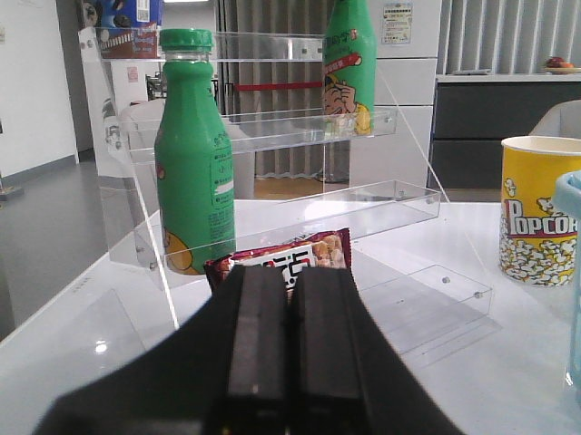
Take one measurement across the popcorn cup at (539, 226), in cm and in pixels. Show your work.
Physical span ~ 19.6 cm
Endpoints: (538, 284), (541, 137)
Span in pixels = sqrt((541 - 538)**2 + (284 - 137)**2) = 147 px
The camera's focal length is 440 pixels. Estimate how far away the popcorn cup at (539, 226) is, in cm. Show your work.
Depth = focal length * physical span / span in pixels = 440 * 19.6 / 147 = 58.7 cm
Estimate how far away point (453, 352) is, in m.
0.448
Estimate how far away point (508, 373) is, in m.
0.416
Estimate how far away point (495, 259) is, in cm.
65.4
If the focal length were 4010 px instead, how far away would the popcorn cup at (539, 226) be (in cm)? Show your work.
Depth = focal length * physical span / span in pixels = 4010 * 19.6 / 147 = 534.7 cm
